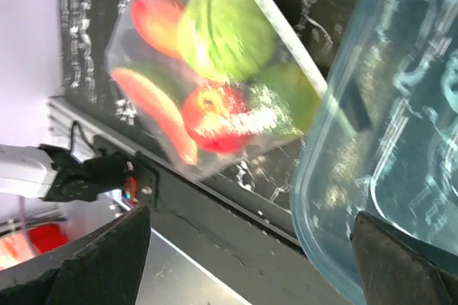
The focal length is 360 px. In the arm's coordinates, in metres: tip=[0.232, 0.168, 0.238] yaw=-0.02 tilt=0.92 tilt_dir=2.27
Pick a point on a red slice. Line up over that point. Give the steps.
Red slice: at (148, 91)
Where the gripper would land: (415, 144)
Error right in the picture ≈ -0.258 m
Error up in the picture ≈ 0.048 m
Picture right, in the arm's axes = (cos(yaw), sin(yaw)) = (cos(-0.02), sin(-0.02)) = (1.000, -0.020)
Picture up, in the arm's axes = (-sin(yaw), cos(yaw)) = (0.020, 1.000)
Move = error right × picture right + error up × picture up = -0.258 × (1.000, -0.020) + 0.048 × (0.020, 1.000) = (-0.257, 0.053) m
New position = tip + move = (0.232, 0.168) + (-0.257, 0.053) = (-0.025, 0.221) m
Distance to move = √((-0.257)² + 0.053²) = 0.262 m
Lined up already (within 0.02 m)? 0.262 ≥ 0.02, so no
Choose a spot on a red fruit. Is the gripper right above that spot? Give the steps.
Red fruit: at (155, 14)
Where the gripper would land: (415, 144)
Error right in the picture ≈ -0.237 m
Error up in the picture ≈ 0.126 m
Picture right, in the arm's axes = (cos(yaw), sin(yaw)) = (cos(-0.02), sin(-0.02)) = (1.000, -0.020)
Picture up, in the arm's axes = (-sin(yaw), cos(yaw)) = (0.020, 1.000)
Move = error right × picture right + error up × picture up = -0.237 × (1.000, -0.020) + 0.126 × (0.020, 1.000) = (-0.234, 0.131) m
New position = tip + move = (0.232, 0.168) + (-0.234, 0.131) = (-0.002, 0.299) m
Distance to move = √((-0.234)² + 0.131²) = 0.268 m
Lined up (within 0.02 m)? 0.268 ≥ 0.02, so no
